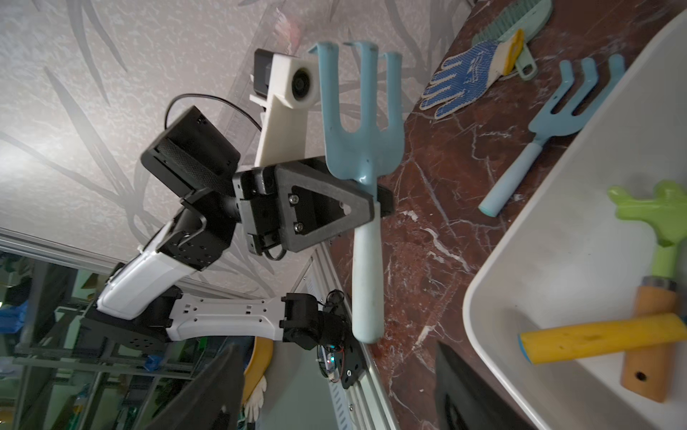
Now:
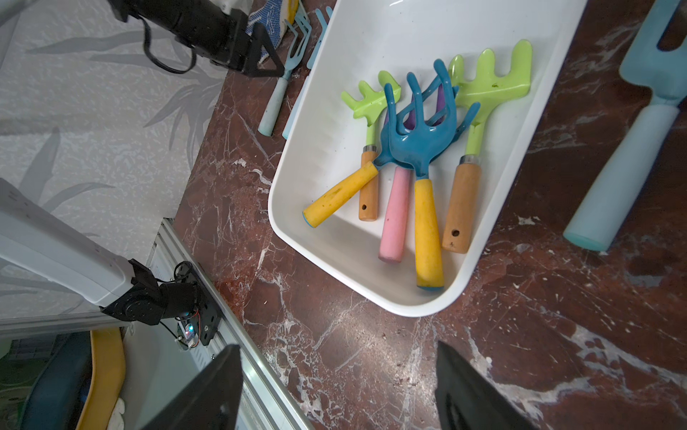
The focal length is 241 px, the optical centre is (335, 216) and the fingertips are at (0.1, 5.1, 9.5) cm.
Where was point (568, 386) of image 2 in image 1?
out of view
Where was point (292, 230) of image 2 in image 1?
[490, 343]
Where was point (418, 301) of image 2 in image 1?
out of view
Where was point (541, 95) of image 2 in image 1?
out of view
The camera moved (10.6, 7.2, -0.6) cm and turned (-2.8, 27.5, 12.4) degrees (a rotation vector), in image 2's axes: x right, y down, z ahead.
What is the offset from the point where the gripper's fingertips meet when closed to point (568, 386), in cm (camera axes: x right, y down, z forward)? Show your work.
In image 1: out of view, so can't triangulate
Depth ≈ 18.5 cm
Right of the camera ≈ 17.9 cm
Down from the camera ≈ 12.1 cm
Offset = (right, down, depth) − fingertips = (17.9, 12.1, 18.5) − (0.1, 5.1, 9.5) = (17.8, 7.0, 9.0) cm
Is that point where the fingertips would close? no
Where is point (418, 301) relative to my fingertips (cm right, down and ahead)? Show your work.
In image 1: out of view, so can't triangulate
Depth ≈ 20.4 cm
Right of the camera ≈ 7.0 cm
Down from the camera ≈ 6.6 cm
Offset = (right, down, depth) − fingertips = (7.0, 6.6, 20.4) − (0.1, 5.1, 9.5) = (6.9, 1.5, 10.9) cm
Is that point where the fingertips would close? no
